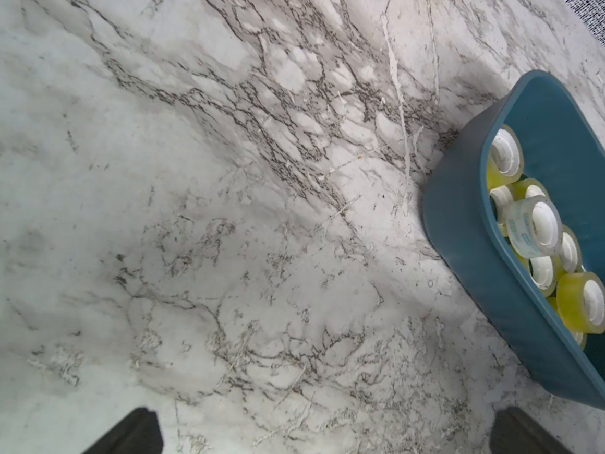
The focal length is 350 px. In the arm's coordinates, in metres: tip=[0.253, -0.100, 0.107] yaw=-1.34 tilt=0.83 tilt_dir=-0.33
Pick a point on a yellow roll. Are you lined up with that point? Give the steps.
Yellow roll: pixel (581, 296)
Going straight down, the gripper lands at: (223, 368)
Gap right in the picture ≈ 0.277 m
Gap up in the picture ≈ 0.035 m
Picture right, in the arm's axes = (cos(yaw), sin(yaw)) = (cos(-1.34), sin(-1.34)) = (0.229, -0.973)
Picture up, in the arm's axes = (-sin(yaw), cos(yaw)) = (0.973, 0.229)
Move = gap right × picture right + gap up × picture up = 0.277 × (0.229, -0.973) + 0.035 × (0.973, 0.229) = (0.097, -0.262) m
Target = tip + move = (0.253, -0.100) + (0.097, -0.262) = (0.350, -0.362) m
Distance to move = √(0.097² + (-0.262)²) = 0.279 m
Lined up (within 0.02 m)? 0.279 ≥ 0.02, so no
